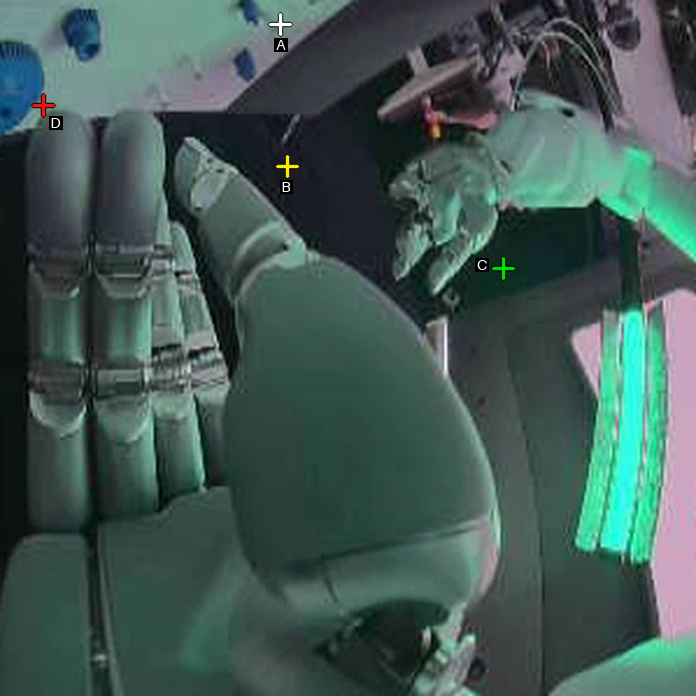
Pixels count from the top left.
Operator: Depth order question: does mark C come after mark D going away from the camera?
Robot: yes
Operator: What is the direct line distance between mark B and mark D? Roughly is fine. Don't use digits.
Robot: one hundred eleven centimetres
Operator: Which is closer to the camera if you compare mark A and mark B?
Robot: mark A
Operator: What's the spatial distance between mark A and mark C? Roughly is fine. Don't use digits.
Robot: three hundred two centimetres
